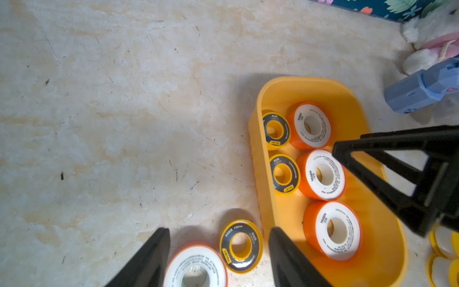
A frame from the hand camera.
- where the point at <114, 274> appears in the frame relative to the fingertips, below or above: below
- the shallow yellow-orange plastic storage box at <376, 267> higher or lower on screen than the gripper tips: lower
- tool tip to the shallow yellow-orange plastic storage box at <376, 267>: 8.5 in
